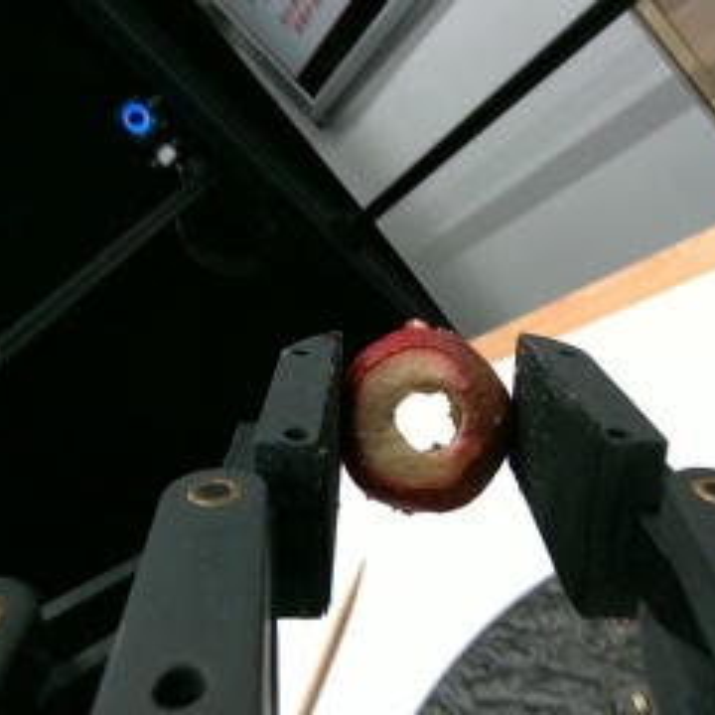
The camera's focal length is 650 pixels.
Not the length, the width: how wide is the cored red fruit slice?
(1) 2.6 cm (2) 1.5 cm
1
